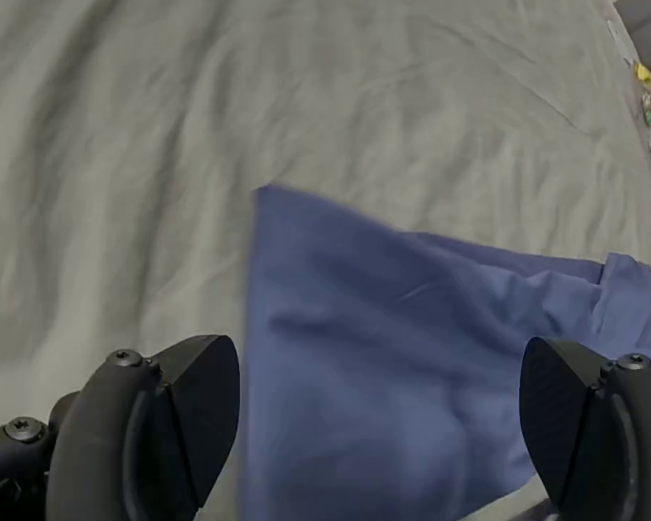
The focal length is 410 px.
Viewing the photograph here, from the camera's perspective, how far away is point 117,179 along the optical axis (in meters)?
0.14

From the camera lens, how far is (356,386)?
7.23 inches

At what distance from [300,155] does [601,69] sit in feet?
2.23

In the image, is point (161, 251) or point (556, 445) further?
point (161, 251)

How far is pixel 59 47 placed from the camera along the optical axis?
131 millimetres

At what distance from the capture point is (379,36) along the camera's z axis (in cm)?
23.7

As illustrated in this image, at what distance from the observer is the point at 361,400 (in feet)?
0.60

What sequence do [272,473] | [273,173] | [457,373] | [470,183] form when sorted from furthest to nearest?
[470,183] → [457,373] → [273,173] → [272,473]

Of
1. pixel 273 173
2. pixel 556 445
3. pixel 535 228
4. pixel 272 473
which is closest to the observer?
pixel 556 445

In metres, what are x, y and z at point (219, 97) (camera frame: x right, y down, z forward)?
(-0.050, -0.071, 0.170)

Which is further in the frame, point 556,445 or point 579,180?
point 579,180

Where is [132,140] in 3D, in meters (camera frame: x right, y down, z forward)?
(-0.078, -0.043, 0.147)

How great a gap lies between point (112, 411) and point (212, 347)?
0.04 metres

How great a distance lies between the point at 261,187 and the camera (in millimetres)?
175

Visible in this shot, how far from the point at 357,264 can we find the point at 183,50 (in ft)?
0.42

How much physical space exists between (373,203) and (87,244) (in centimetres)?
13.6

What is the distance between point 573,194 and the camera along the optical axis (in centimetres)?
35.3

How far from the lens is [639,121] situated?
0.61m

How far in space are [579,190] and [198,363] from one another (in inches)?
16.05

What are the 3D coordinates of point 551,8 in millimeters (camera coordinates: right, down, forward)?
(349, -378, 478)

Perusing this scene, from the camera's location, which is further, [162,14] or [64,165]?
[162,14]

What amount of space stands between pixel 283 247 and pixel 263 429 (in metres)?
0.08

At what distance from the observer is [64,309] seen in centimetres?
12.7
